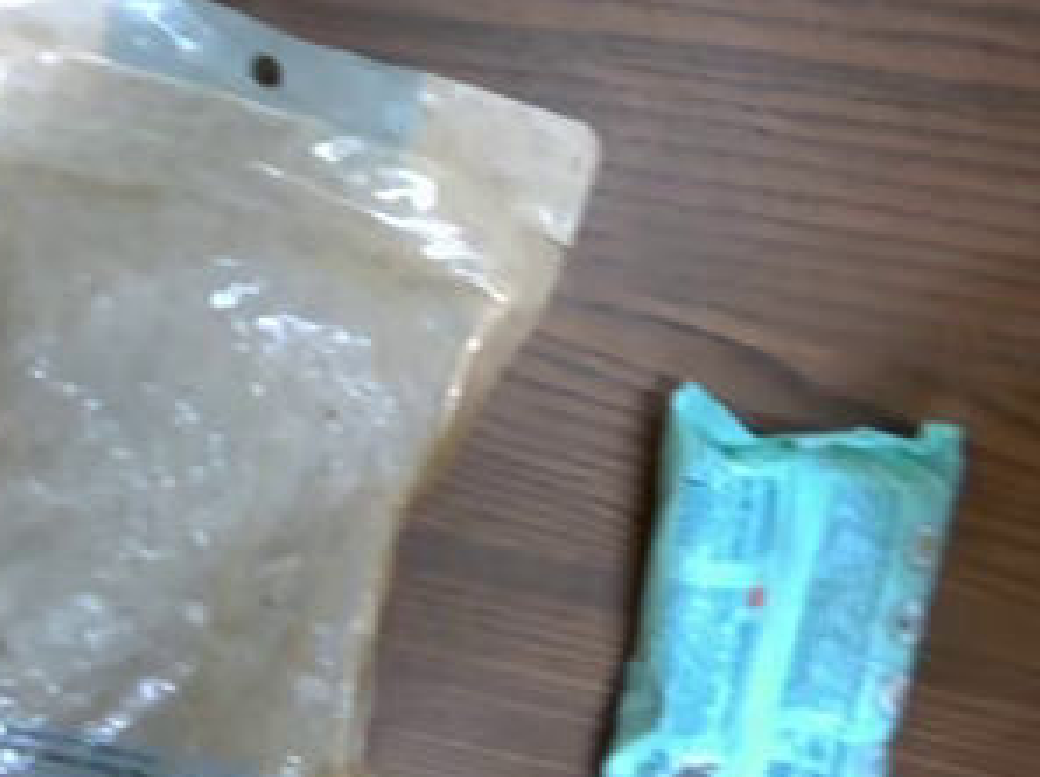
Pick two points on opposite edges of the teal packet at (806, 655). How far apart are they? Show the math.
Actual size ≈ 7.1 cm
Opposite edges: (637, 625), (913, 675)
Apparent size = √((913 − 637)² + (675 − 625)²) = 280 px
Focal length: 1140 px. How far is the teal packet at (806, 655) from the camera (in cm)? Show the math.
Distance from the camera = focal length × actual size / apparent size = 1140 × 7.1 / 280 = 28.9 cm
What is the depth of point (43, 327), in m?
0.236
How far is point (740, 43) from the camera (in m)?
0.292
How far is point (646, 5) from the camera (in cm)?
28.7
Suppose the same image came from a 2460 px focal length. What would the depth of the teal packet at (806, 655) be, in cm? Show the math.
Distance from the camera = focal length × actual size / apparent size = 2460 × 7.1 / 280 = 62.4 cm
